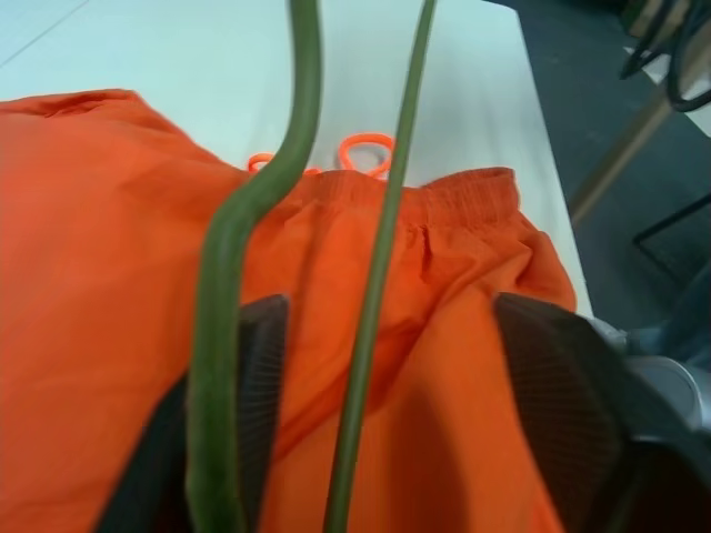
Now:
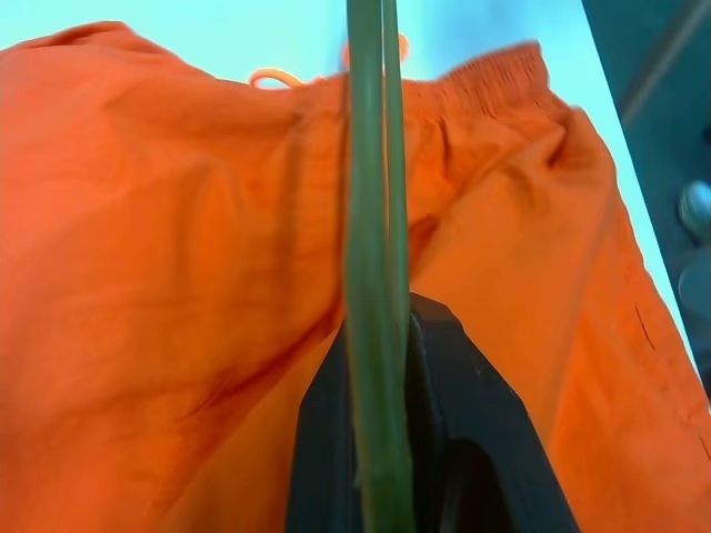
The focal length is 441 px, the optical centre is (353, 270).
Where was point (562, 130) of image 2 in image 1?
[529, 252]
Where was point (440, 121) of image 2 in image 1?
[423, 227]
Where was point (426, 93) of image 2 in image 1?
[412, 199]
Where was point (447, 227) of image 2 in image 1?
[429, 339]
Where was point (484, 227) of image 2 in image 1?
[462, 342]
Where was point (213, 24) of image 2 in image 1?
[218, 101]
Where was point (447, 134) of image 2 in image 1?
[428, 241]
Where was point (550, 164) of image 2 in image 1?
[518, 283]
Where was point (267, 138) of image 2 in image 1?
[265, 226]
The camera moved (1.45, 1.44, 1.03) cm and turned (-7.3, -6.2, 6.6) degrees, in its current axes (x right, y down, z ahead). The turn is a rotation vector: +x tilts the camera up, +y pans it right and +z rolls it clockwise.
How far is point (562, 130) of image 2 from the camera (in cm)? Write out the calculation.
In image 1: (529, 252)
Lens distortion: small
With the camera's turn undone = (529, 252) rotated by (7.3, 6.2, -6.6) degrees = (584, 168)
Shift in y = 168 − 130 = 38 px
Pixels from centre = 168 − 270 = -102 px
Depth = (focal length × move down − pixels from centre × move ahead) / shift = (441 × 1.44 − (-102) × 1.03) / 38 = (635.04 − (-105.06)) / 38 = 740.1 / 38 = 19.5 cm
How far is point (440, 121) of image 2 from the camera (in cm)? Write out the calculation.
In image 1: (423, 227)
Lens distortion: small
With the camera's turn undone = (423, 227) rotated by (7.3, 6.2, -6.6) degrees = (466, 157)
Shift in y = 157 − 121 = 36 px
Pixels from centre = 157 − 270 = -113 px
Depth = (focal length × move down − pixels from centre × move ahead) / shift = (441 × 1.44 − (-113) × 1.03) / 36 = (635.04 − (-116.39)) / 36 = 751.43 / 36 = 20.9 cm
